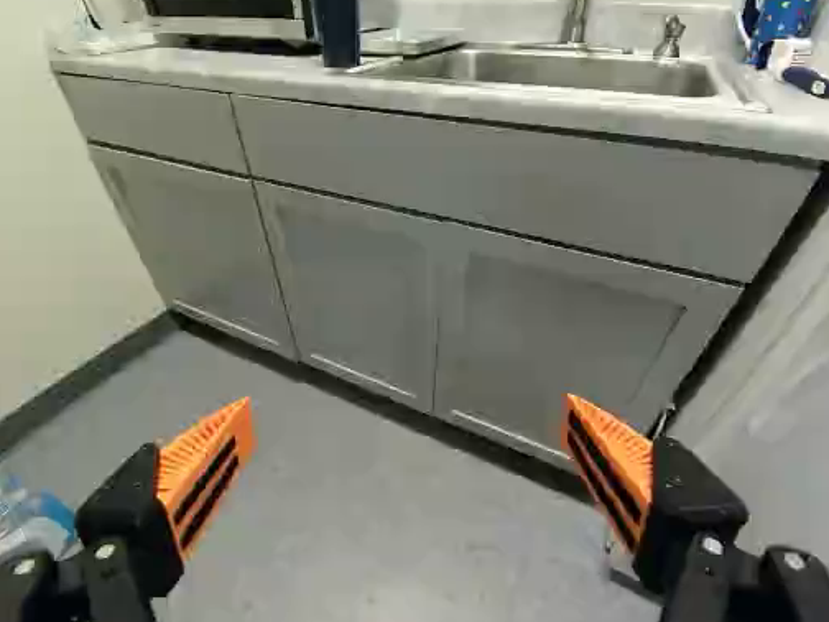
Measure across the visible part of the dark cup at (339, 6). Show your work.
Real size ≈ 6.9 cm
Endpoints: (315, 8), (358, 6)
Size in the image = √((358 - 315)² + (8 - 6)²) = 43 px
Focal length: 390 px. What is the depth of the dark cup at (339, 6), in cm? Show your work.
Depth = focal length · real size / size in the image = 390 · 6.9 / 43 = 62.6 cm
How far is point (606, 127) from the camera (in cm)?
46.7
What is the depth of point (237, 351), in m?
1.222
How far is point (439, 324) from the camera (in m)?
0.769
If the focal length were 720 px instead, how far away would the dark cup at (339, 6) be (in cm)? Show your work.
Depth = focal length · real size / size in the image = 720 · 6.9 / 43 = 115.5 cm
